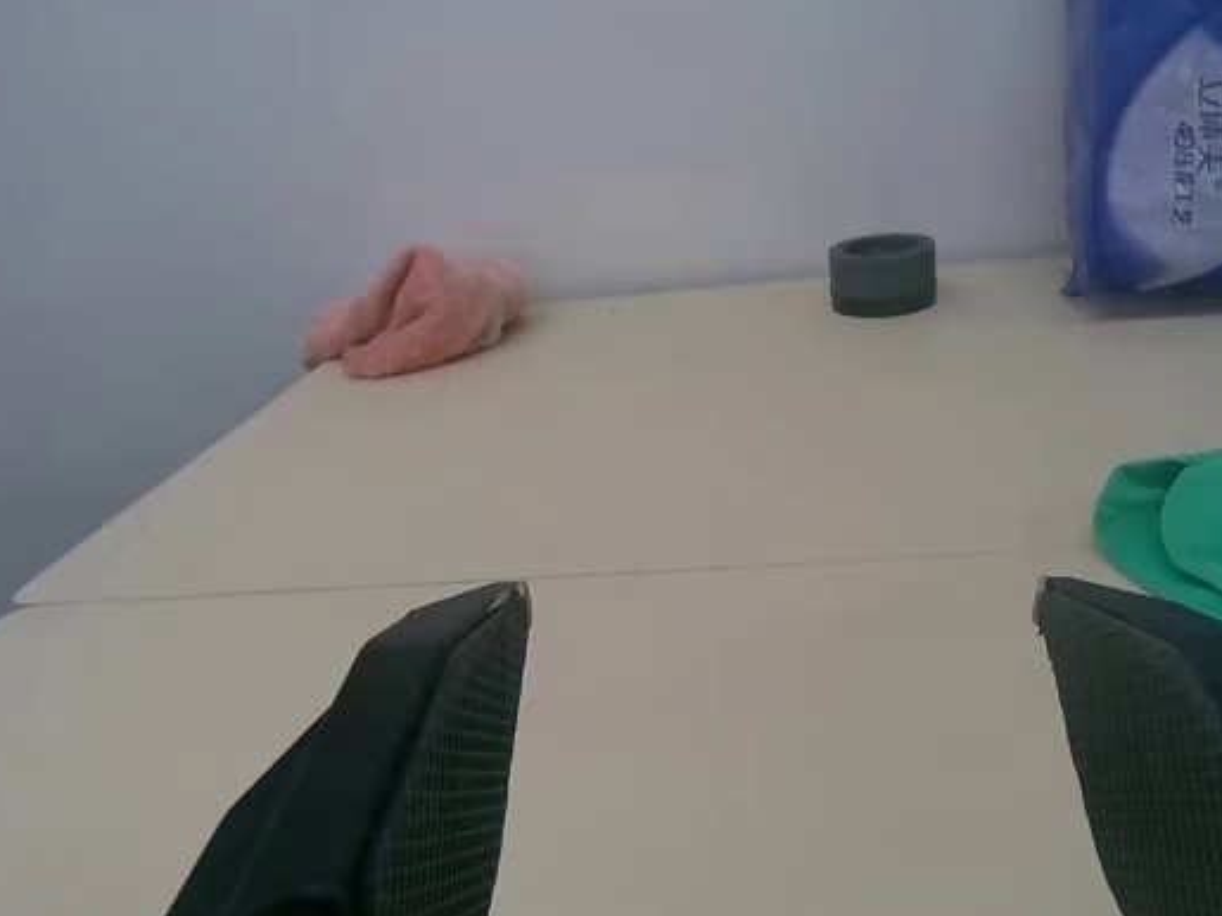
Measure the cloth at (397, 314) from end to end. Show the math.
True size: about 15.5 cm
Endpoints: (303, 346), (515, 275)
Size in the image = sqrt((515 - 303)^2 + (346 - 275)^2) = 224 px
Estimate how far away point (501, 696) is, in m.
0.092
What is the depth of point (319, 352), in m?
0.627
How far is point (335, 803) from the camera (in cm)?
6.3
